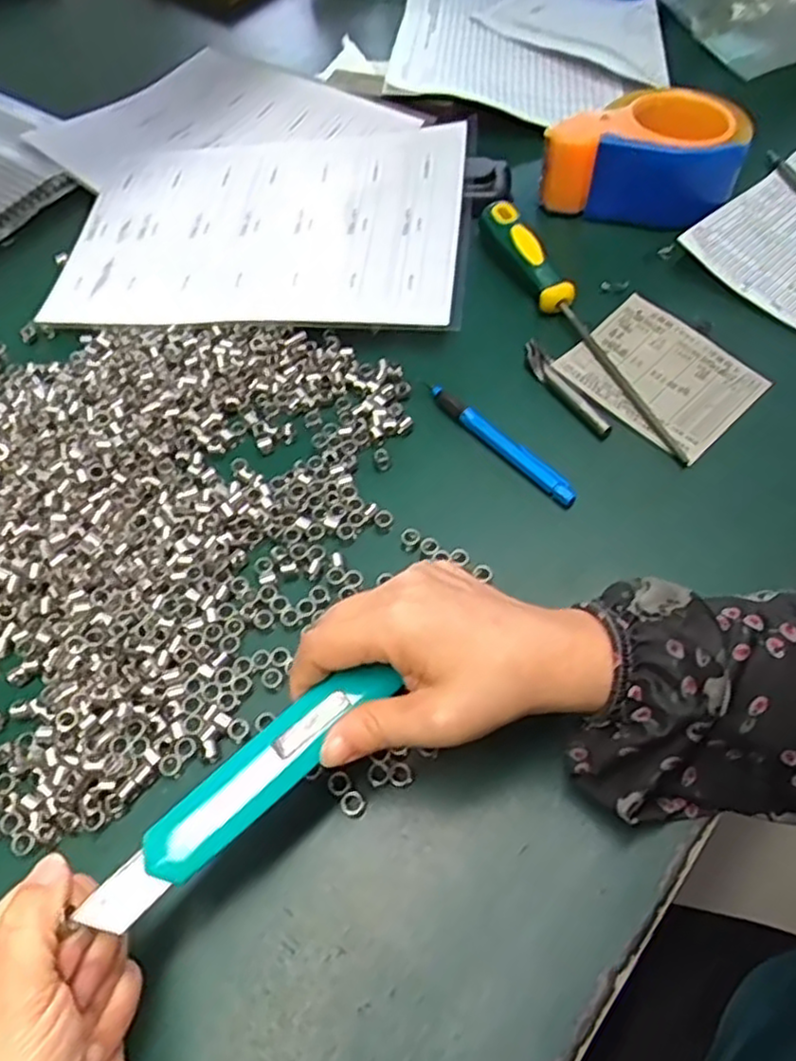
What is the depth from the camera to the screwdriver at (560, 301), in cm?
47.1
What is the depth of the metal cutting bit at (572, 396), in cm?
45.7
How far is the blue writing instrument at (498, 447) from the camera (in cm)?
43.8
